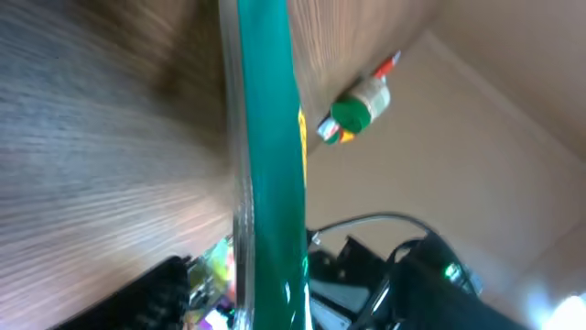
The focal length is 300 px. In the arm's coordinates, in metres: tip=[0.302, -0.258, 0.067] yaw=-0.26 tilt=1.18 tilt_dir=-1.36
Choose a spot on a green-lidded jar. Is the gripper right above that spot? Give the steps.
Green-lidded jar: pixel (363, 104)
Spot straight below the gripper: (118, 103)
Offset right in the picture ≈ 0.208 m
Offset up in the picture ≈ -0.345 m
Picture right, in the arm's axes = (cos(yaw), sin(yaw)) = (cos(-0.26), sin(-0.26)) = (0.966, -0.257)
Picture up, in the arm's axes = (-sin(yaw), cos(yaw)) = (0.257, 0.966)
Move = offset right · picture right + offset up · picture up = 0.208 · (0.966, -0.257) + (-0.345) · (0.257, 0.966) = (0.112, -0.387) m
Target = tip + move = (0.302, -0.258) + (0.112, -0.387) = (0.414, -0.645) m
Length of the move = √(0.112² + (-0.387)²) = 0.403 m
Lined up (within 0.02 m)? 0.403 ≥ 0.02, so no
